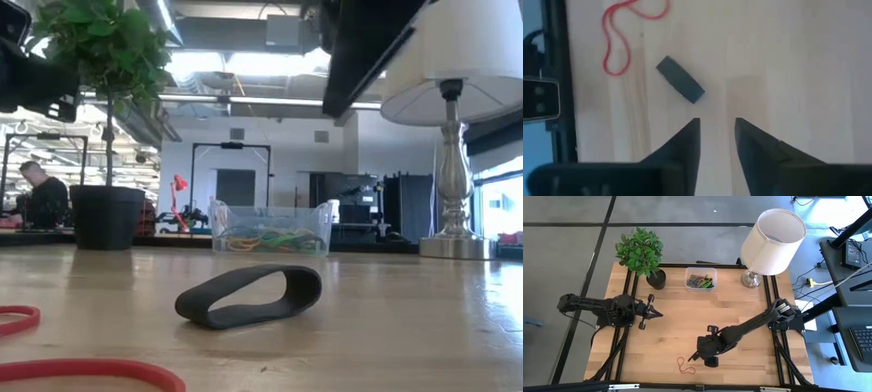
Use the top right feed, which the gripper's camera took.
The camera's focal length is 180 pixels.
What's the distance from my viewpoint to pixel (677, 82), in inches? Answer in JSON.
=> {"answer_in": 7.6}
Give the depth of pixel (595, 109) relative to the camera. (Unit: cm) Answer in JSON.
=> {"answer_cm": 21.4}
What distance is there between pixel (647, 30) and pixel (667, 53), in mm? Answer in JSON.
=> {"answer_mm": 36}
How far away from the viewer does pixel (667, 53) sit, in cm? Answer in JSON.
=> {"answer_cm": 20.8}
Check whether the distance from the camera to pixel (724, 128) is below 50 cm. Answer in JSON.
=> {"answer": true}
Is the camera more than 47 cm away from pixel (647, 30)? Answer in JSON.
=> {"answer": false}
